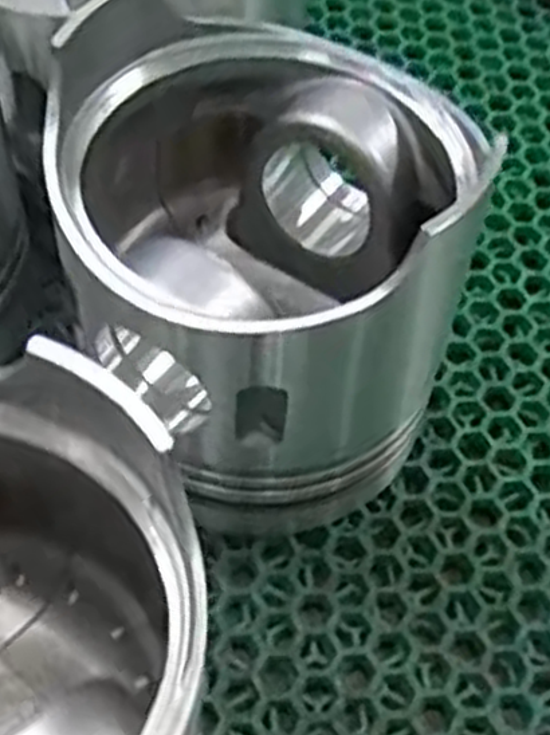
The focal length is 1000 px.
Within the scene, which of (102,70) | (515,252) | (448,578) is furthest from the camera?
(515,252)

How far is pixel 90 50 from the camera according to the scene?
24.6 cm

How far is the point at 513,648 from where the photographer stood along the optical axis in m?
0.27

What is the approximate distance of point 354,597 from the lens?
27.7 centimetres

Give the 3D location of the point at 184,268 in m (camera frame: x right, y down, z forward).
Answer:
(-0.021, -0.023, 0.239)

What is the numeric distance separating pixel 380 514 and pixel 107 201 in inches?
4.70

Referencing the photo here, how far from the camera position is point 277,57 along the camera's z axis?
273 millimetres

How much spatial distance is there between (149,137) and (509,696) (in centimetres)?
18.1

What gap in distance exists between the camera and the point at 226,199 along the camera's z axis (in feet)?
1.02

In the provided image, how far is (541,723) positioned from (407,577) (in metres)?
0.05

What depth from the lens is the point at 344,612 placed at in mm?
274

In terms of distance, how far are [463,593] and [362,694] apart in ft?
0.14

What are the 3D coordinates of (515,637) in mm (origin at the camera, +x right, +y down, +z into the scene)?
(67, 75, 271)

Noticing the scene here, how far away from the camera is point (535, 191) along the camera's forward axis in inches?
14.96

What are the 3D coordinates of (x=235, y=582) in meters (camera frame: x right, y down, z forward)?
(-0.011, 0.061, 0.278)

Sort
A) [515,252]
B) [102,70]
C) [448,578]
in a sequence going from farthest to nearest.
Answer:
[515,252], [448,578], [102,70]

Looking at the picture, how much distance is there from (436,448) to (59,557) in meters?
0.12

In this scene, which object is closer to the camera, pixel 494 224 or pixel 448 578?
pixel 448 578

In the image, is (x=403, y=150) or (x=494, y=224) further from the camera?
(x=494, y=224)

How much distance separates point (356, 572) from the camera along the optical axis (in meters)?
0.28

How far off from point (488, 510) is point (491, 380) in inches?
1.94

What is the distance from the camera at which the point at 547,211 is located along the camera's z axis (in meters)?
0.38
